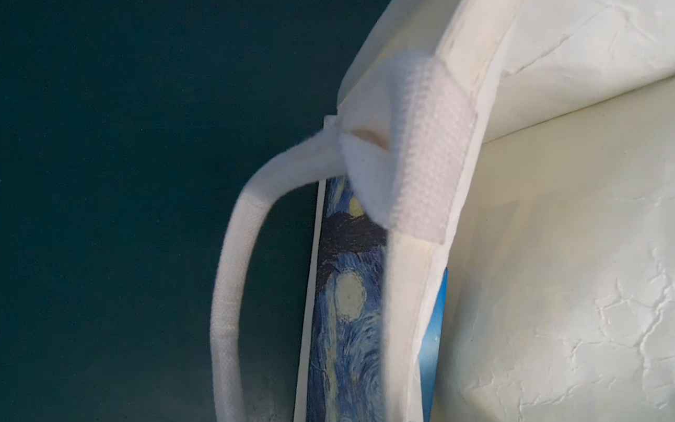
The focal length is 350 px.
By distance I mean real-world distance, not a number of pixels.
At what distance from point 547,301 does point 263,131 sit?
265mm

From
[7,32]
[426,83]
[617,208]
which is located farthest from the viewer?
[7,32]

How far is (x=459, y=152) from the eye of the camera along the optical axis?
0.217 feet

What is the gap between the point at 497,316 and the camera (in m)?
0.253

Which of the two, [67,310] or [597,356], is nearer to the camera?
[597,356]

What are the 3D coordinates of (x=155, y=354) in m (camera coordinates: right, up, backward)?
(-0.143, -0.109, -0.318)

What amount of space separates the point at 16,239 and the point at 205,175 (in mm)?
129

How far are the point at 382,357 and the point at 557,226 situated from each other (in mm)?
204

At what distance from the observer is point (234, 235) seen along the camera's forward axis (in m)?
0.143

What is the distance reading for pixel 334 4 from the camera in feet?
1.108

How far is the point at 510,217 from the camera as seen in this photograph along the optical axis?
255 millimetres

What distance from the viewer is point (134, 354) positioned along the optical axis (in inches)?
12.42

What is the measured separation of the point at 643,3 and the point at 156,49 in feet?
1.072

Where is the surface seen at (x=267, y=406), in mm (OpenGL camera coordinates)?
(-60, -167, -341)

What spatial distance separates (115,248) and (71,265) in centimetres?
2.9

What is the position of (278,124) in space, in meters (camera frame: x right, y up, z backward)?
(-0.050, 0.074, -0.330)

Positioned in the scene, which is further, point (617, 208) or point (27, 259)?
point (27, 259)

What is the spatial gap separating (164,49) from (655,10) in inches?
12.92

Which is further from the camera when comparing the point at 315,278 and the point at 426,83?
the point at 315,278

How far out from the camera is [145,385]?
0.318 meters

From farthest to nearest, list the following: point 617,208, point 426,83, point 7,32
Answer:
point 7,32, point 617,208, point 426,83

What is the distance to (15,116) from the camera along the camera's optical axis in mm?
294

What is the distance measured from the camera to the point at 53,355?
30.5cm
